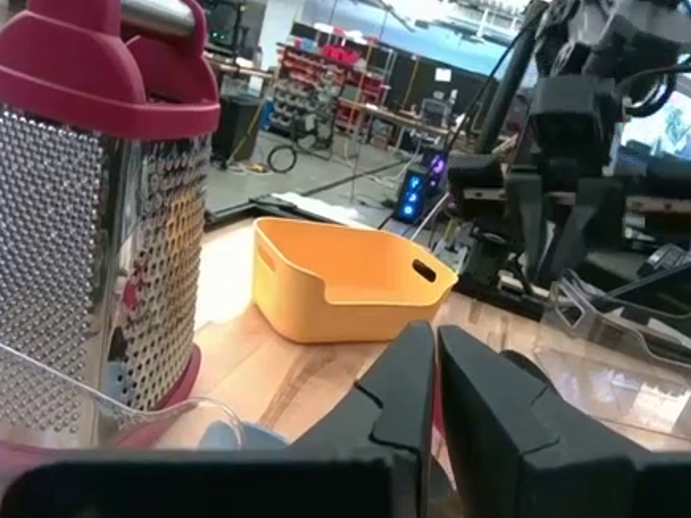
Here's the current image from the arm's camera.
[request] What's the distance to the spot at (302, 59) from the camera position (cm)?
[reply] 411.5
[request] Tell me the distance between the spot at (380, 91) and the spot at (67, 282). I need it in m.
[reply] 4.052
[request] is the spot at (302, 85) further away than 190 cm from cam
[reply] yes
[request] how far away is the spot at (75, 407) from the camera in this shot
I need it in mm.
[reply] 279
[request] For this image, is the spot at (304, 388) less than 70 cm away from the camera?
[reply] yes
